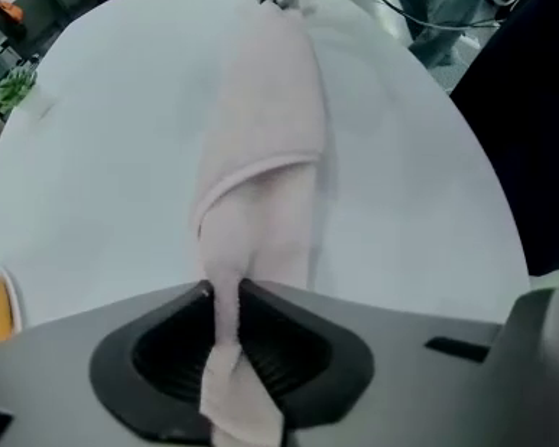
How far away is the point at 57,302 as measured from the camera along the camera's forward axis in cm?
13.6

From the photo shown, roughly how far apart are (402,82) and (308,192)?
0.176 meters

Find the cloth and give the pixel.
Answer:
[256,134]

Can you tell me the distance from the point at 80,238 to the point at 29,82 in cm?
26.9

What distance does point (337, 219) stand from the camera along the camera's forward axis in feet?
0.541

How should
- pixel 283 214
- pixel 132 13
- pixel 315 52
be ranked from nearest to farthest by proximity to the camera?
pixel 283 214, pixel 315 52, pixel 132 13

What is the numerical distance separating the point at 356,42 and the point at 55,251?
16.30 inches

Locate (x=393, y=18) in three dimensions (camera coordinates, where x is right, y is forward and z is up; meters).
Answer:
(1.135, 1.364, 1.672)

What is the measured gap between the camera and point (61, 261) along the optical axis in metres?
0.144

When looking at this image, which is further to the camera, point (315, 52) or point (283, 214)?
point (315, 52)

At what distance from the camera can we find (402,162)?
17.8 cm

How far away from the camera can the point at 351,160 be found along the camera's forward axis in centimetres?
17.6

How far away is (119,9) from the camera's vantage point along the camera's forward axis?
258 mm

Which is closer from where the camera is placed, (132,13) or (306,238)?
(306,238)

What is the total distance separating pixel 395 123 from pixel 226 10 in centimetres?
30.2

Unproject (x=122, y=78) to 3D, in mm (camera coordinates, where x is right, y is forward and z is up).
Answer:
(-203, 197, 191)

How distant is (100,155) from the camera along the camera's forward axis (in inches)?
6.72

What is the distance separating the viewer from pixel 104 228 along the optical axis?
6.09 inches
